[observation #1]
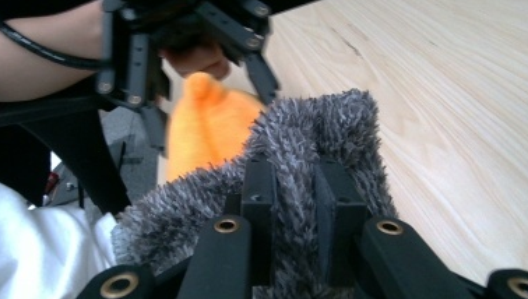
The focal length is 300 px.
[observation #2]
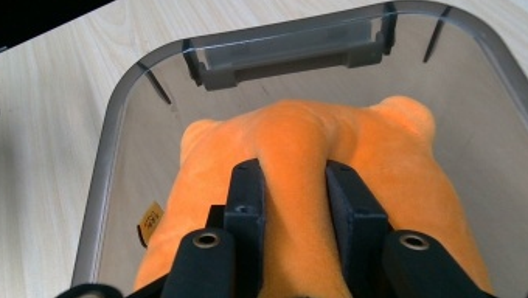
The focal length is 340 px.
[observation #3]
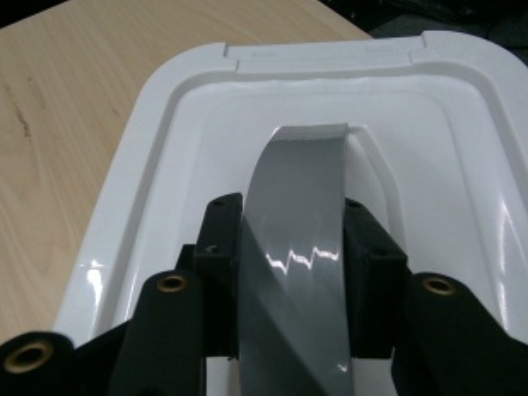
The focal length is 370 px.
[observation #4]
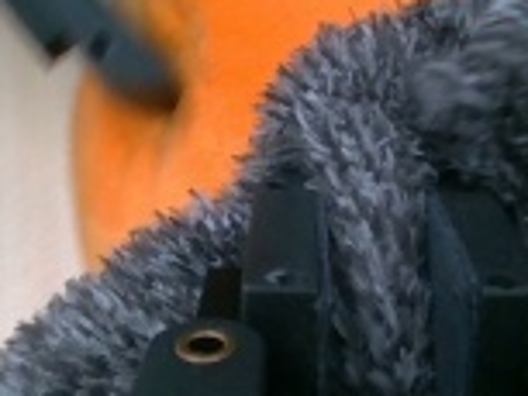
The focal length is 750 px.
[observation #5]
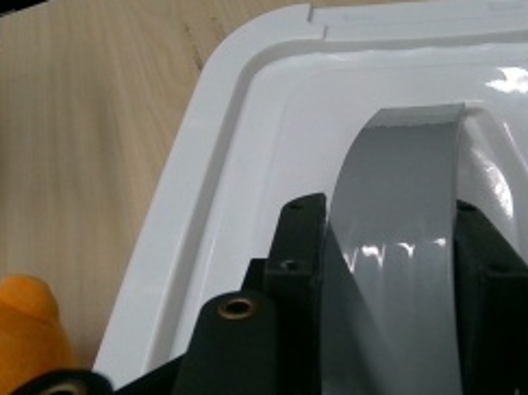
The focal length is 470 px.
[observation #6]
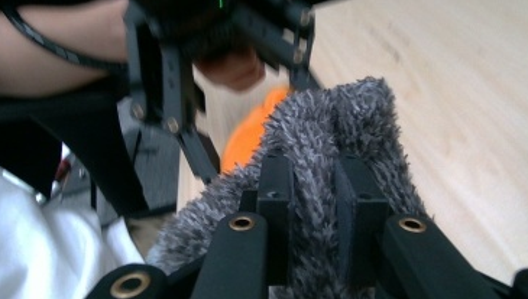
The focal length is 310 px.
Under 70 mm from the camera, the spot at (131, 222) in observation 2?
No.

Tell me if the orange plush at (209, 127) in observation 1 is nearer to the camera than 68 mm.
No.

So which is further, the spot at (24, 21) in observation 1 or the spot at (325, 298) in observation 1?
The spot at (24, 21) in observation 1 is further away.

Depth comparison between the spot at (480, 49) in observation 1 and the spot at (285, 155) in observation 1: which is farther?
That's the spot at (480, 49) in observation 1.

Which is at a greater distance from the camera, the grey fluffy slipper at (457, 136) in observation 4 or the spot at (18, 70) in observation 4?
The more distant is the spot at (18, 70) in observation 4.

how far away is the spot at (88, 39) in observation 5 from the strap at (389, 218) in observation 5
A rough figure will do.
roughly 421 mm

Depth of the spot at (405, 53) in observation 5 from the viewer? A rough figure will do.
Roughly 167 mm from the viewpoint.

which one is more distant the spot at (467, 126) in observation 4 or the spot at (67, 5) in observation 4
I think the spot at (67, 5) in observation 4.

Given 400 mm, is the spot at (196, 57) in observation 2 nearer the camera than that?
Yes.

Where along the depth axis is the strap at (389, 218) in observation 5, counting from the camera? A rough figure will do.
81 mm.

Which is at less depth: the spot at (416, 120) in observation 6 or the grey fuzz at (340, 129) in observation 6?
The grey fuzz at (340, 129) in observation 6 is closest.

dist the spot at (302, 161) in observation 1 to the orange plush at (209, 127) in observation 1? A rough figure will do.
Close to 68 mm.

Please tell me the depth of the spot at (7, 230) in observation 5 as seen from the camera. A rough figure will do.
340 mm or so.

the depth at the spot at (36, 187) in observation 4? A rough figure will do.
Close to 242 mm.

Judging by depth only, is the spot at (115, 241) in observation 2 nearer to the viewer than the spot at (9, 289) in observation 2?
Yes.

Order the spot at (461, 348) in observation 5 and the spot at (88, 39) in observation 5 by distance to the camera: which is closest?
The spot at (461, 348) in observation 5, by the look of it.

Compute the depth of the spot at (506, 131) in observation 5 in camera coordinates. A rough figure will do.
Around 146 mm.

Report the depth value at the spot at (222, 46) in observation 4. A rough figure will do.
I'd estimate 127 mm.

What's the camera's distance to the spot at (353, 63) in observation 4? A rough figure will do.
The depth is 99 mm.

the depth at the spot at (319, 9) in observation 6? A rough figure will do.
It's 496 mm away.

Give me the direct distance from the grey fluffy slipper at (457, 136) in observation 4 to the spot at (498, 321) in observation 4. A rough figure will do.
About 28 mm.

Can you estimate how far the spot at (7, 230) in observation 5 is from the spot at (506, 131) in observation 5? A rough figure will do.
Approximately 319 mm.

